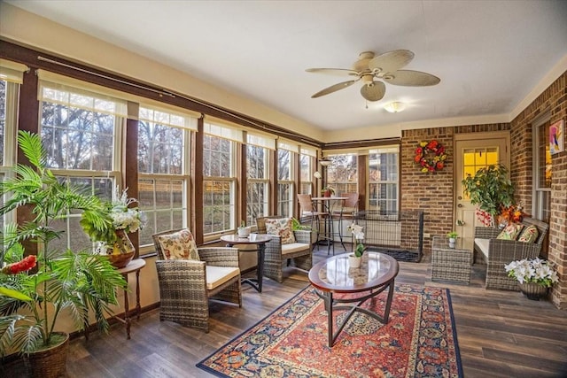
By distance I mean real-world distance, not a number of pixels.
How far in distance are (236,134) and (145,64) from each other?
1446 mm

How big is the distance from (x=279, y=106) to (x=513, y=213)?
3545 mm

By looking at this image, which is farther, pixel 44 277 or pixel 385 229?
pixel 385 229

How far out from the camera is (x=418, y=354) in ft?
6.83

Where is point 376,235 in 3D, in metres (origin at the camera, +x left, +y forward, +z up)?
(-1.91, 5.91, -0.97)

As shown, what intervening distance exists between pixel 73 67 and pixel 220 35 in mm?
1239

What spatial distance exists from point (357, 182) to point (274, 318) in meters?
4.20

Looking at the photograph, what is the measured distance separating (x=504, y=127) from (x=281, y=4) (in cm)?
485

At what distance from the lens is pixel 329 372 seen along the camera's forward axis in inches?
74.9

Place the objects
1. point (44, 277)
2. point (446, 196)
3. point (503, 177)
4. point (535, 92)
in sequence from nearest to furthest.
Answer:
1. point (44, 277)
2. point (535, 92)
3. point (503, 177)
4. point (446, 196)

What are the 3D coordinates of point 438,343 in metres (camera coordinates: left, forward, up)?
(-1.22, 2.24, -1.21)

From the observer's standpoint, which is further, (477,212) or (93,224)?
(477,212)

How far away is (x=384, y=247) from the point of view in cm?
575

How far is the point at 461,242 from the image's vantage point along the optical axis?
4.42 m

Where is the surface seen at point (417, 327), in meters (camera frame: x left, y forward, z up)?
(-1.17, 2.49, -1.20)

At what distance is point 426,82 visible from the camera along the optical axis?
248 centimetres

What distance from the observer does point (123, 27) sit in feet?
7.48

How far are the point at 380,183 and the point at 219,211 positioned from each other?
3681 mm

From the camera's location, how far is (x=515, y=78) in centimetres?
329

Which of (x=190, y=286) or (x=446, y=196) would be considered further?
(x=446, y=196)

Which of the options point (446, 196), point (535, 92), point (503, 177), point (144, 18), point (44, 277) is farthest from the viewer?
point (446, 196)

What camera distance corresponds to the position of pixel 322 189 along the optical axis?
20.5 feet

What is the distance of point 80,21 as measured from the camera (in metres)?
2.21
